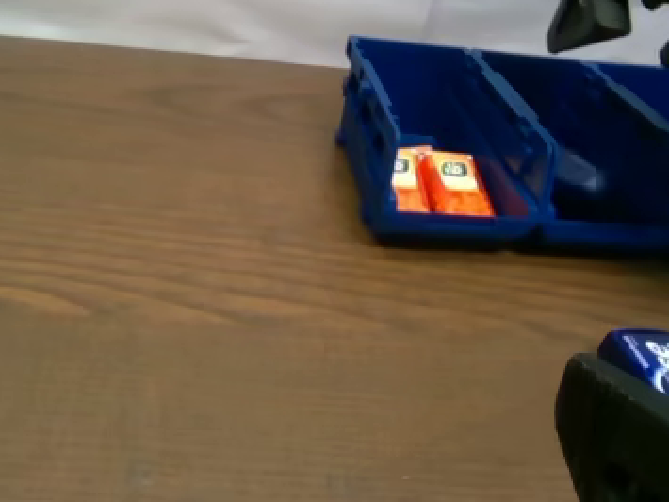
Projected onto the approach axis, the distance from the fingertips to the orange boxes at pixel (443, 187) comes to twenty-nine centimetres.
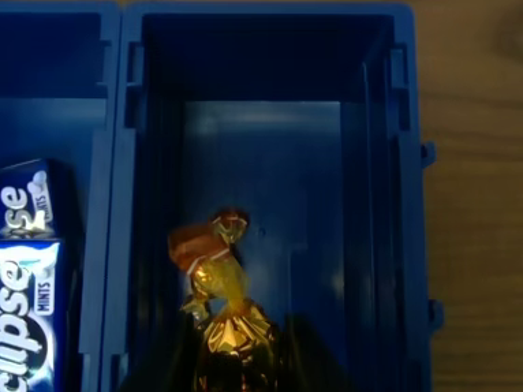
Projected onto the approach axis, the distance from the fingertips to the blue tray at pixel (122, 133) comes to six centimetres.
